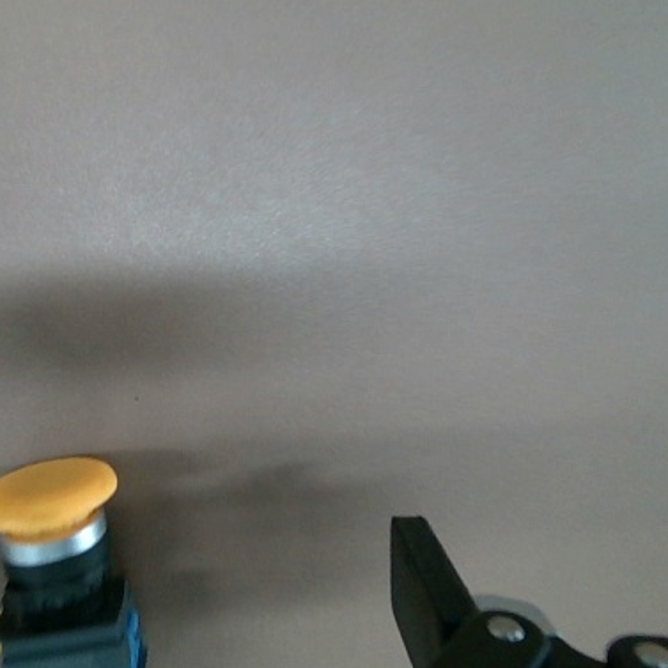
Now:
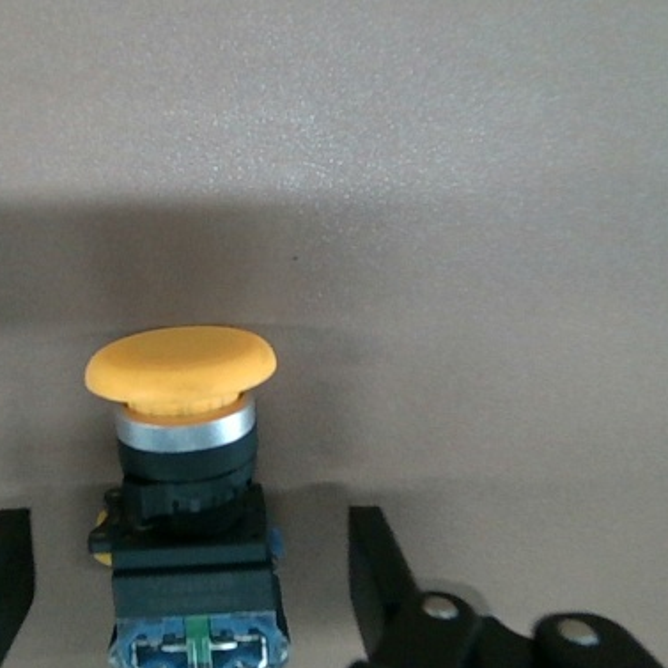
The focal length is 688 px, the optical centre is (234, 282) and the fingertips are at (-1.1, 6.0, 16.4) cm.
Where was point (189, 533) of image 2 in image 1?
[58, 623]
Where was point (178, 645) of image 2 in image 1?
out of view
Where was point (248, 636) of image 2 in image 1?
out of view
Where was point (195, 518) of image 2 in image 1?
[62, 611]
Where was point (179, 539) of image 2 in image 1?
[51, 629]
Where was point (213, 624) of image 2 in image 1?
out of view
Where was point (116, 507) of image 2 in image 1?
[5, 608]
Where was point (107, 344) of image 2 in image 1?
out of view
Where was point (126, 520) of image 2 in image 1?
[10, 619]
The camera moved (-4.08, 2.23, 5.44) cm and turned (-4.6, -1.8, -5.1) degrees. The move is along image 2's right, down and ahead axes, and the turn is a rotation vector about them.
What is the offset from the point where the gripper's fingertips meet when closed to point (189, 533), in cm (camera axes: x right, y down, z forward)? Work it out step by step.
In image 1: (58, 623)
Lens distortion: small
With the camera's turn undone = (58, 623) rotated by (4.6, 1.8, 5.1) degrees = (61, 539)
Shift in x = 61 - 189 = -128 px
Pixels from centre = 61 - 234 = -173 px
Depth = (focal length * move right - pixels from centre * move ahead) / shift = (688 * (-4.08) - (-173) * 5.44) / (-128) = (-2807.04 - (-941.12)) / (-128) = -1865.92 / (-128) = 14.6 cm
Right of the camera = (x - centre x) * depth / focal length = (189 - 234) * 14.6 / 688 = -1.0 cm
Down from the camera = (y - centre y) * depth / focal length = (533 - 282) * 14.6 / 688 = 5.3 cm
From the fingertips = (right, down, depth) - fingertips = (-1.0, 5.3, 14.6) - (-1.1, 6.0, 16.4) = (0.1, -0.7, -1.8) cm
Is that point where the fingertips would close? yes
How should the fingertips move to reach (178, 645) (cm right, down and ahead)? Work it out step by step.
In image 1: out of view, so can't triangulate
Depth ≈ 14.5 cm
Right of the camera = (x - centre x) * depth / focal length = (178 - 234) * 14.5 / 688 = -1.2 cm
Down from the camera = (y - centre y) * depth / focal length = (645 - 282) * 14.5 / 688 = 7.7 cm
From the fingertips = (right, down, depth) - fingertips = (-1.2, 7.7, 14.5) - (-1.1, 6.0, 16.4) = (-0.1, 1.7, -1.9) cm
Is that point where the fingertips would close? maybe
